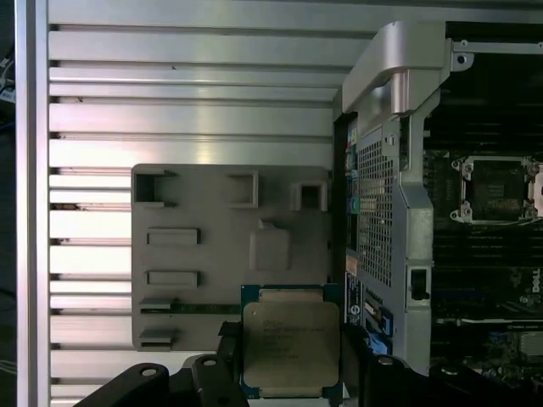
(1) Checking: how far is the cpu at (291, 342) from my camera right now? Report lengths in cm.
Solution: approximately 14.4 cm
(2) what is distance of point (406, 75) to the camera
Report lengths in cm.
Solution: approximately 21.4 cm
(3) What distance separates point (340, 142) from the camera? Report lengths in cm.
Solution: approximately 35.9 cm
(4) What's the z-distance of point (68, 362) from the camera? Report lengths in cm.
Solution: approximately 37.5 cm
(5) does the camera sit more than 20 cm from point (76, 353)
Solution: yes
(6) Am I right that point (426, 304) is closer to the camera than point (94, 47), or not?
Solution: yes
